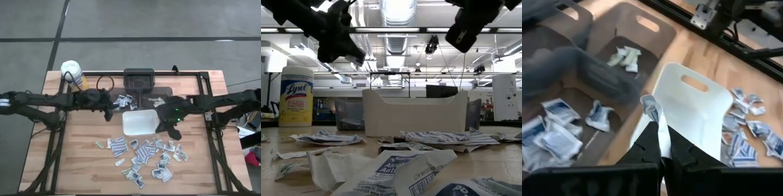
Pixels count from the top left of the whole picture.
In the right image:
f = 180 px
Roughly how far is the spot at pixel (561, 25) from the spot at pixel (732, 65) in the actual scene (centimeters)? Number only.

47.0

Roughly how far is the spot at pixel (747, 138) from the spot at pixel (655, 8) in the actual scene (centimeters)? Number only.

45.6

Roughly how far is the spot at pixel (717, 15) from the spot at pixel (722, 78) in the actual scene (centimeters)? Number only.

19.3

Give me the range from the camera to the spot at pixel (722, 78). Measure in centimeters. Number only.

48.0

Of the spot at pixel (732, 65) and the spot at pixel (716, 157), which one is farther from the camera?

spot at pixel (732, 65)

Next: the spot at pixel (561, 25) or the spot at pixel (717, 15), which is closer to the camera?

spot at pixel (561, 25)

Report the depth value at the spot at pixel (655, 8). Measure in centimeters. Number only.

56.3

